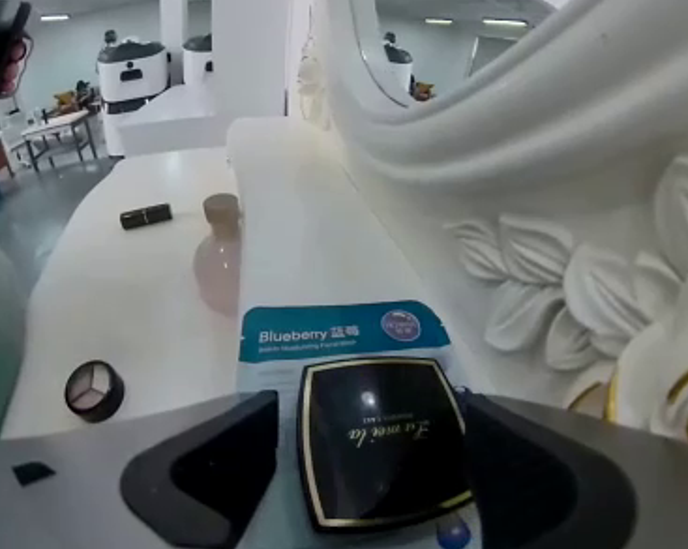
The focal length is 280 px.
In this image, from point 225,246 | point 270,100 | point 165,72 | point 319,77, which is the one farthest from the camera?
point 165,72

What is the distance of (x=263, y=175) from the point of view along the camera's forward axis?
0.307 meters

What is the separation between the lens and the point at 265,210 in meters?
0.251

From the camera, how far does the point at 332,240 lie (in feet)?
0.743

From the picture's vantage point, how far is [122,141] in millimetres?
813

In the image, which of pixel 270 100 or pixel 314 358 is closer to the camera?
pixel 314 358

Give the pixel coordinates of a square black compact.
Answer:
[383, 443]

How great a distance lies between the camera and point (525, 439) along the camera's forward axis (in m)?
0.064

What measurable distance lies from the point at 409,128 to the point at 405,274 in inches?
3.94

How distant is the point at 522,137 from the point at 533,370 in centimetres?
9.8

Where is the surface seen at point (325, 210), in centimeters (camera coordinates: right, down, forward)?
(-1.8, -6.0, 25.9)

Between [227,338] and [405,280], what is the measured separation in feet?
0.573

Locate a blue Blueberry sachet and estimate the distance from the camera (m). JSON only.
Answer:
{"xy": [332, 334], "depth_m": 0.154}

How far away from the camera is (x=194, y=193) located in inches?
17.43

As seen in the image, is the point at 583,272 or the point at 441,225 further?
the point at 441,225

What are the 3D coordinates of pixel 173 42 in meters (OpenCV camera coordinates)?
(-1.575, -2.053, 1.875)

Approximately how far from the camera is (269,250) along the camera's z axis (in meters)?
0.211

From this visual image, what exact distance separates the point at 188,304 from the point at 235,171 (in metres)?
0.160

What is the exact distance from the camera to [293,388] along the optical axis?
0.129m
